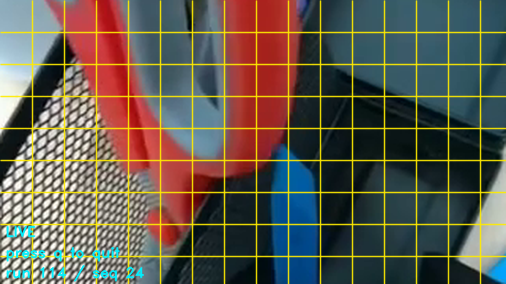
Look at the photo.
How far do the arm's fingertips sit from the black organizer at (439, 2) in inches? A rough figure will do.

5 inches

